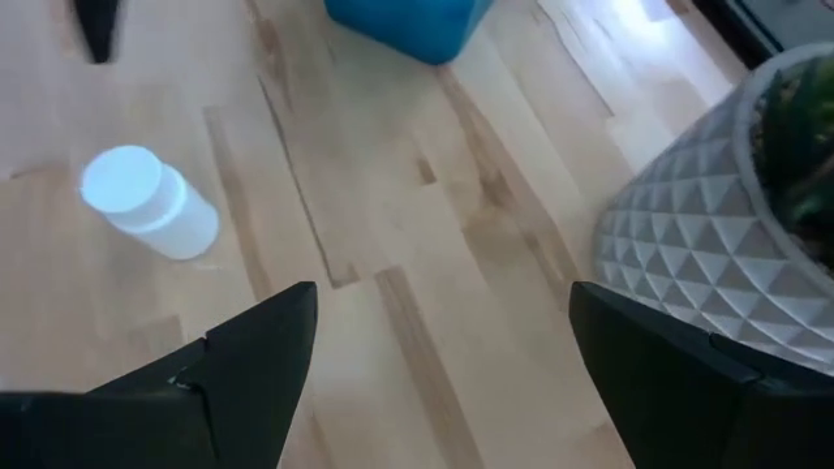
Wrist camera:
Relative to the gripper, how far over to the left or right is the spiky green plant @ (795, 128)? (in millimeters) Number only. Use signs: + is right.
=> +123
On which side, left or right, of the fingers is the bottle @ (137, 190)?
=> left
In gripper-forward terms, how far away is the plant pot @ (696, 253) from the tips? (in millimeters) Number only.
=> 68
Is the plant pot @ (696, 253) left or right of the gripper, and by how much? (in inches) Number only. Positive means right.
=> +4.3
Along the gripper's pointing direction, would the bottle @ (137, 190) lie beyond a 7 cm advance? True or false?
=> True.
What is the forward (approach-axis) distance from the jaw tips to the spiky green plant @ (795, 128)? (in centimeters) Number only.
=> 5.5
